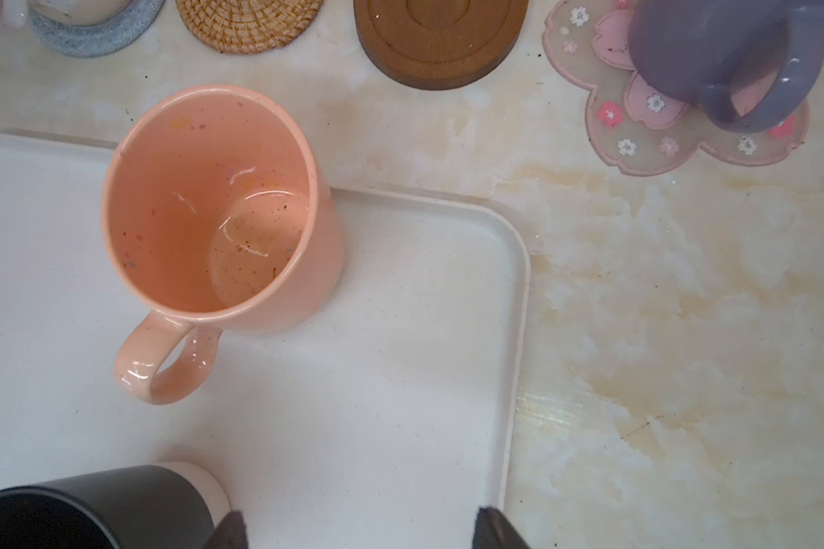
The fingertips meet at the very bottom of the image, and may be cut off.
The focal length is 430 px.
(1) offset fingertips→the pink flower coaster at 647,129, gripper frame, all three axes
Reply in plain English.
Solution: Looks like 17.0 centimetres right, 5.8 centimetres up and 20.5 centimetres forward.
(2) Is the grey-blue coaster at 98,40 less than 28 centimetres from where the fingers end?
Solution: no
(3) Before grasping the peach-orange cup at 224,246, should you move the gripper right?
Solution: no
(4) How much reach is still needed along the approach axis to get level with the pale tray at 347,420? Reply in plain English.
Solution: About 12.2 centimetres, forward only.
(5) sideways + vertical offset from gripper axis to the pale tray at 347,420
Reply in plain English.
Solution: The in-plane displacement from the gripper axis to the pale tray at 347,420 amounts to 0.6 centimetres left and 7.7 centimetres down.
